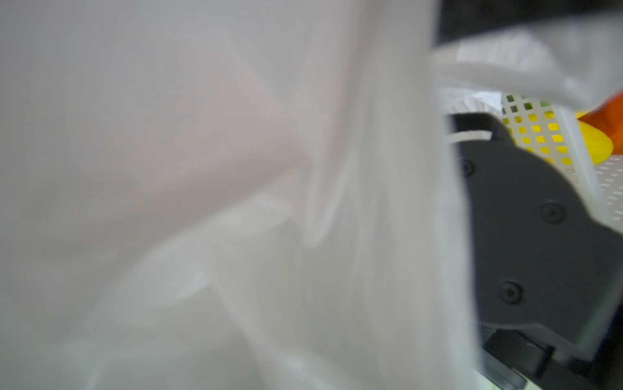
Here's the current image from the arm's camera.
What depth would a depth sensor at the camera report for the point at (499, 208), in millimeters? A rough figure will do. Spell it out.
Seventy-two millimetres.
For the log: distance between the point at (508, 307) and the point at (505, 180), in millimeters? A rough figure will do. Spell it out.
Thirty-seven millimetres.
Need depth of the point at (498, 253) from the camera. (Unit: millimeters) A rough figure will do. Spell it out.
Seventy-one millimetres.
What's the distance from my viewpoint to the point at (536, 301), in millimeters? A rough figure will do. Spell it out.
Sixty-five millimetres.
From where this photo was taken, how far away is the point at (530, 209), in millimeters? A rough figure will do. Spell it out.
Seventy millimetres.
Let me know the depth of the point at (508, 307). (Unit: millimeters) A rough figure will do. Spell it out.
Sixty-seven millimetres.
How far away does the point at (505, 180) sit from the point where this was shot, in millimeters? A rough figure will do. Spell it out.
Seventy-three millimetres.
